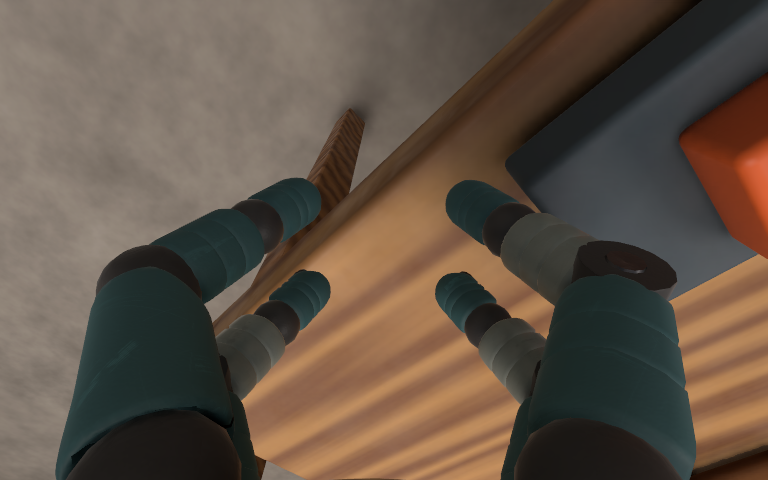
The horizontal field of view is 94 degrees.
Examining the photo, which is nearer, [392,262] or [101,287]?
[101,287]

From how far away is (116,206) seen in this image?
1133mm

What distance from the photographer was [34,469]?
198.3cm

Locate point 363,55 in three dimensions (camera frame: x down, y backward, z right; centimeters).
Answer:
(-46.4, -90.4, -5.2)

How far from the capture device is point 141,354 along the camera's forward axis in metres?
0.050

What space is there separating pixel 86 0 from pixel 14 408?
1.906m

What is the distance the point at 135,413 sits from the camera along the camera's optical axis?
0.043 metres

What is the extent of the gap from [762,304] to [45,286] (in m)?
1.823

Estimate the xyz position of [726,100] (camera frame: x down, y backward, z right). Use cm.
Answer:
(-4.2, -10.9, 10.4)

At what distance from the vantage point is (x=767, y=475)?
0.273 m

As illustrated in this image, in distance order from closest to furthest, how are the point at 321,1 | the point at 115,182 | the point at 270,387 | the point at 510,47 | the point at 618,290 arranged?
1. the point at 618,290
2. the point at 510,47
3. the point at 270,387
4. the point at 321,1
5. the point at 115,182

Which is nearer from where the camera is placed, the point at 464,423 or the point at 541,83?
the point at 541,83

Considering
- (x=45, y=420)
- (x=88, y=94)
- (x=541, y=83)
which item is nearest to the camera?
(x=541, y=83)

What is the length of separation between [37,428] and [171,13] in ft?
6.928

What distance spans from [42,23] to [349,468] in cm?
122.0

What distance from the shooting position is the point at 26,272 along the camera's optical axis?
1.273 meters

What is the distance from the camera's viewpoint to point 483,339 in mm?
111

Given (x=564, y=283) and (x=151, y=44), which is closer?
(x=564, y=283)

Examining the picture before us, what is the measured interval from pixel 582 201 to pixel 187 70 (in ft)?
3.518

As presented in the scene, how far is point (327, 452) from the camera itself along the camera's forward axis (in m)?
0.299

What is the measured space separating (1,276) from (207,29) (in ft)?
3.956

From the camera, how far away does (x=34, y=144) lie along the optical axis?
3.387 ft

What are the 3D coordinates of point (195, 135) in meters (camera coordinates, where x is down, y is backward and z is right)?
(-0.295, -1.014, -0.532)
